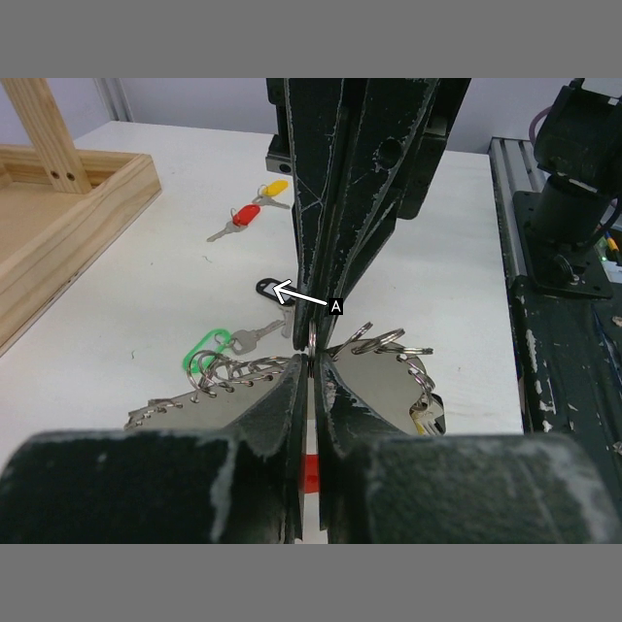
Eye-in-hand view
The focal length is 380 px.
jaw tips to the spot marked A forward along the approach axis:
17cm.
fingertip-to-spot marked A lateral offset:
4cm left.
